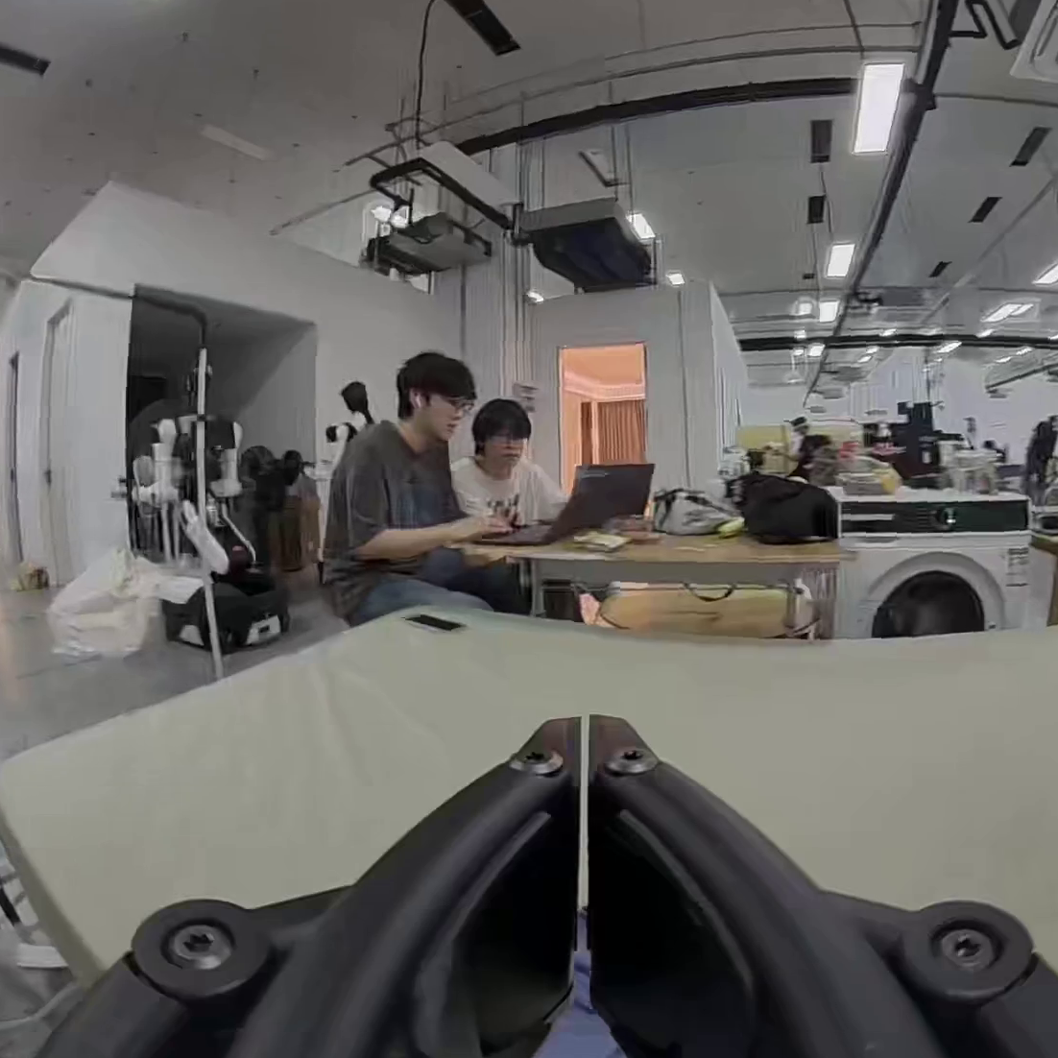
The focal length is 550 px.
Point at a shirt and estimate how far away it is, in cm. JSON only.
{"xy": [385, 487], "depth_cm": 151.3}
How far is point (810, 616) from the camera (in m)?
1.466
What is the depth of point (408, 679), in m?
0.874
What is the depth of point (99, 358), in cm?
279.3
